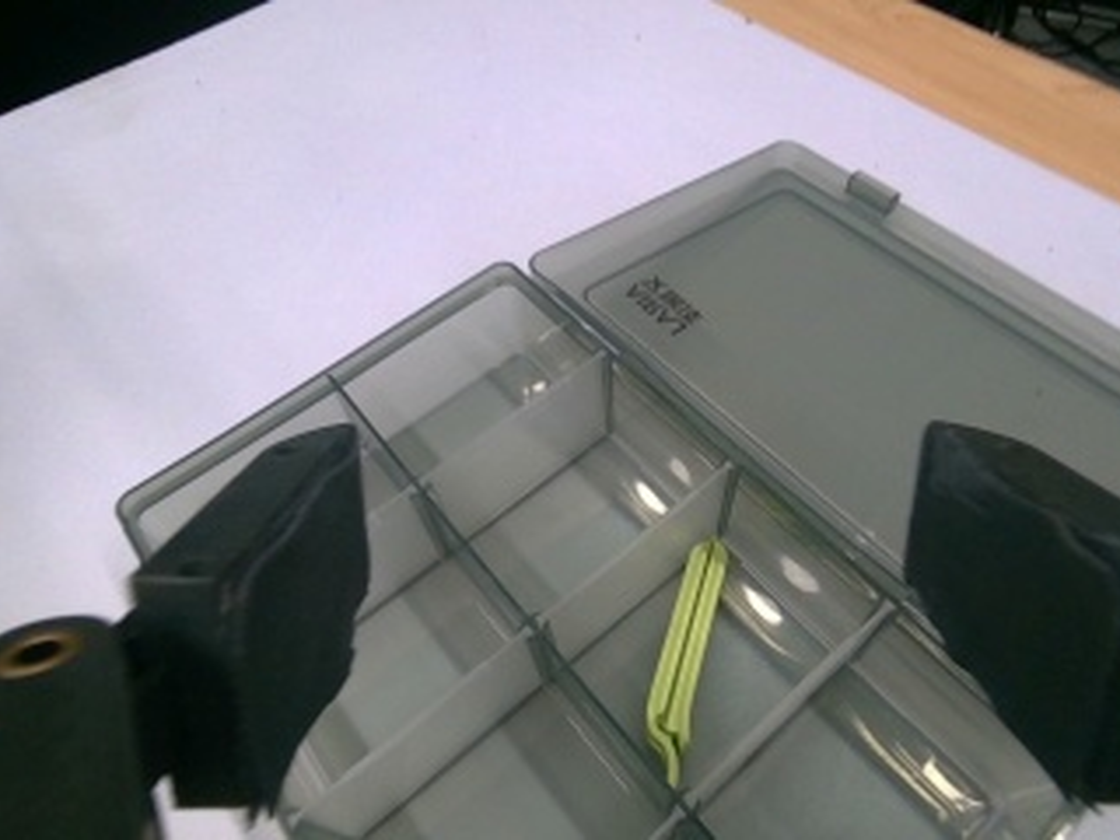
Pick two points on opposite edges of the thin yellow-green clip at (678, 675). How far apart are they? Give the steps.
Physical span ≈ 5.7 cm
Edge pixels: (661, 758), (707, 539)
Apparent span = √((707 − 661)² + (758 − 539)²) = 224 px
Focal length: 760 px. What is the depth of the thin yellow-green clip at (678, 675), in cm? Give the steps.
Distance from the camera = focal length × physical span ÷ apparent span = 760 × 5.7 ÷ 224 = 19.3 cm
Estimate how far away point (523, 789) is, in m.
0.189
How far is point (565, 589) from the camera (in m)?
0.217
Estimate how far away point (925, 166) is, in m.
0.306
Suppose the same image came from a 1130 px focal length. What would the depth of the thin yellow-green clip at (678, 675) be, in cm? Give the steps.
Distance from the camera = focal length × physical span ÷ apparent span = 1130 × 5.7 ÷ 224 = 28.8 cm
